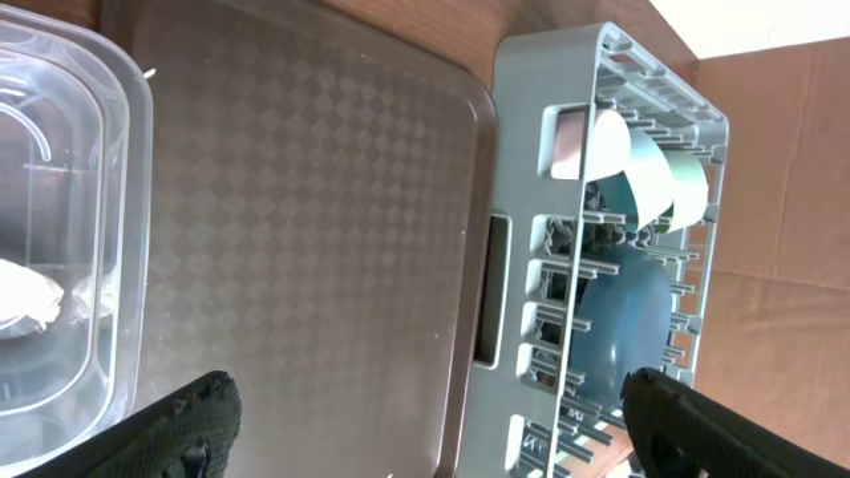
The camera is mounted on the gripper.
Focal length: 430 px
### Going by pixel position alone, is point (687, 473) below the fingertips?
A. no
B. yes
B

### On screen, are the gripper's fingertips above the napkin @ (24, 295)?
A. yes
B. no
B

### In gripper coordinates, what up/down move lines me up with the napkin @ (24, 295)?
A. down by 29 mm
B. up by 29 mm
A

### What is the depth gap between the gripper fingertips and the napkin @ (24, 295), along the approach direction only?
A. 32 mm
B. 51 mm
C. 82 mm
C

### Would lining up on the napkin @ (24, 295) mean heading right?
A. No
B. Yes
A

